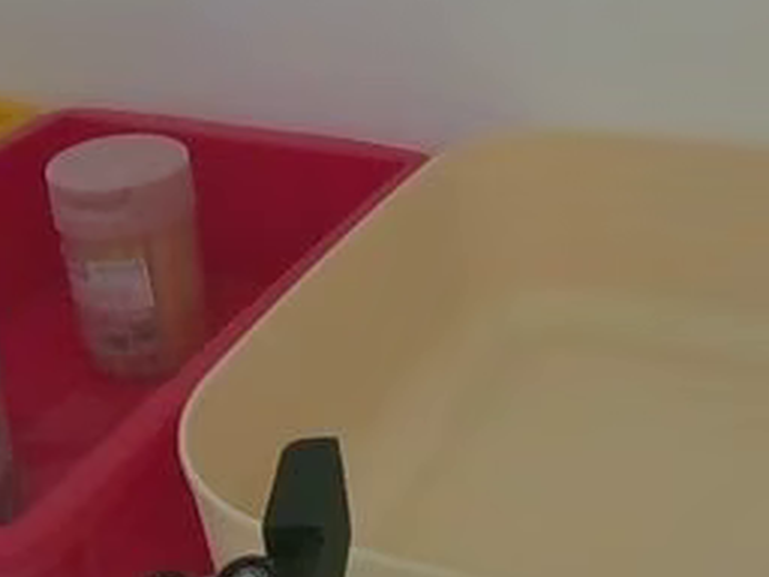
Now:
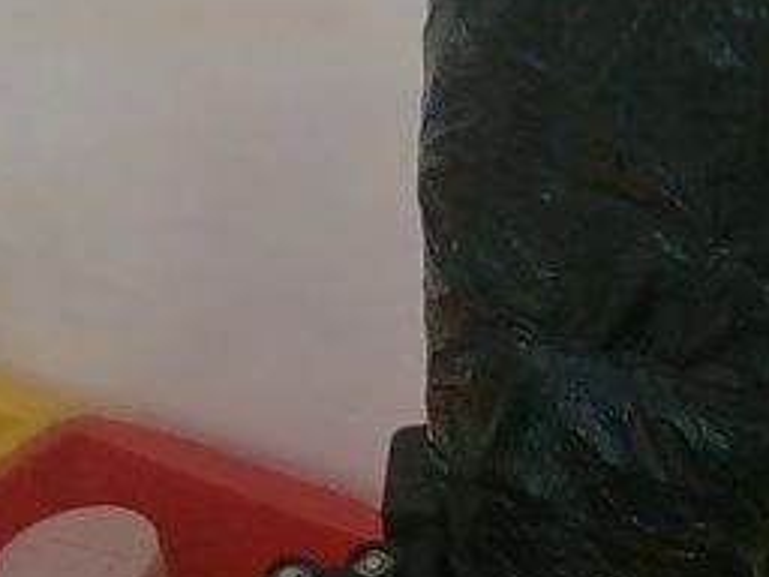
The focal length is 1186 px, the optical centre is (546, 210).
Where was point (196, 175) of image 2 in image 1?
out of view
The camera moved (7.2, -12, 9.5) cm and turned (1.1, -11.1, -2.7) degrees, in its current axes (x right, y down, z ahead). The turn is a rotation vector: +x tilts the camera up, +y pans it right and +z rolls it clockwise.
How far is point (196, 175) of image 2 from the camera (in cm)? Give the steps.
In image 1: out of view, so can't triangulate
Estimated depth ≈ 40.2 cm
